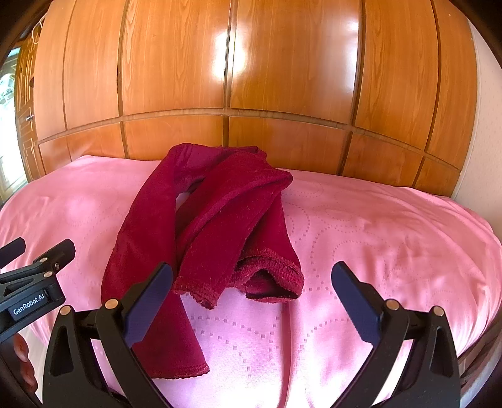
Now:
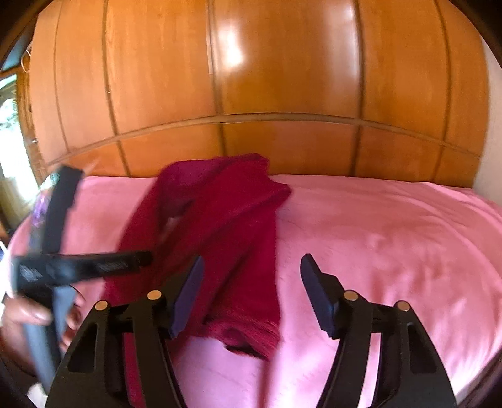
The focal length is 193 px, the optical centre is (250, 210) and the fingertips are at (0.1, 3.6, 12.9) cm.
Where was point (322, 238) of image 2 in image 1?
[320, 217]
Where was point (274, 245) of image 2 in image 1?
[283, 217]
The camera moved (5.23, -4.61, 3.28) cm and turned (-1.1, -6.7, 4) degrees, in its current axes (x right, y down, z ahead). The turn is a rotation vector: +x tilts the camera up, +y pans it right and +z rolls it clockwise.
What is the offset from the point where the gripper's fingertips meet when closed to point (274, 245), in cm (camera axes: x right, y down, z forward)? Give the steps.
Match in image 1: (283, 217)
Lens distortion: small
Without the rotation = (283, 217) rotated by (1.1, 6.7, -4) degrees = (307, 210)
Parallax in y = 210 - 245 = -35 px
Pixels from centre = 210 - 210 = 0 px
Depth = (focal length * move down - pixels from centre * move ahead) / parallax = (193 * (-4.61) - 0 * 3.28) / (-35) = (-889.73 - 0) / (-35) = -889.73 / (-35) = 25.4 cm
Right of the camera = (x - centre x) * depth / focal length = (274 - 250) * 25.4 / 193 = 3.2 cm
Down from the camera = (y - centre y) * depth / focal length = (245 - 210) * 25.4 / 193 = 4.6 cm
Offset = (right, down, depth) - fingertips = (3.2, 4.6, 25.4) - (0.1, 3.6, 12.9) = (3.1, 1.0, 12.5) cm
Would the fingertips close on that exact spot? no
